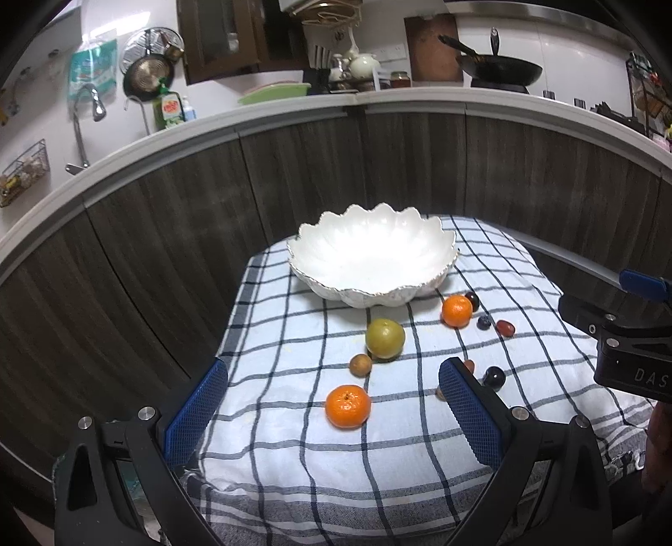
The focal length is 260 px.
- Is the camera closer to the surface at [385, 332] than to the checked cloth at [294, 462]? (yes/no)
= No
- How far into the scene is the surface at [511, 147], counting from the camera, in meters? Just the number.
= 0.464
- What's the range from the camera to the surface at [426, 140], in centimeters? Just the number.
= 63.3
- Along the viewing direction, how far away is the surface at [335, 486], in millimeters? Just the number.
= 184
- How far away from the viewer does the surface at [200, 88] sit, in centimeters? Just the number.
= 75.1
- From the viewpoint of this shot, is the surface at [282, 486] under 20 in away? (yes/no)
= Yes
